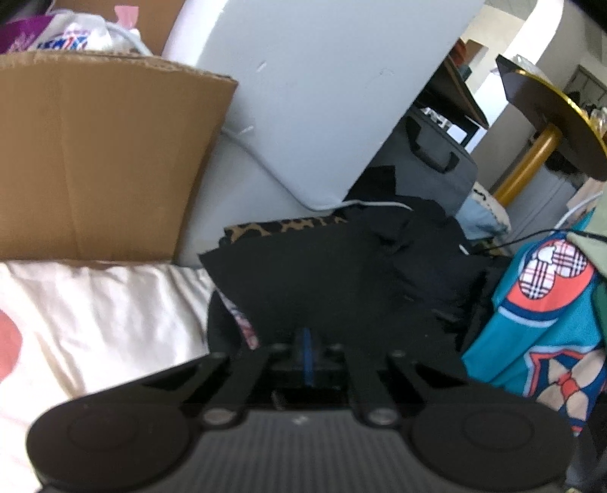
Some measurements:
Operator: the depth at the surface at (116,83)? No need to be exact. Tell me briefly.
Robot: Its depth is about 10 centimetres.
Operator: Is the surface at (202,238) at less than 10 centimetres from the camera? Yes or no?
Robot: no
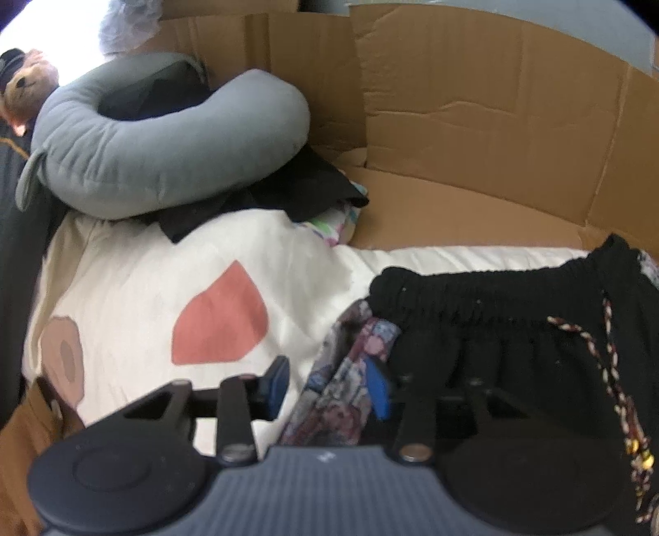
Operator: the depth at the surface at (80,355)? No need to be exact. Tell me briefly.
Robot: Its depth is about 17 centimetres.
Operator: Is the surface at (515,115) at less than 52 centimetres from the camera? Yes or no?
Robot: yes
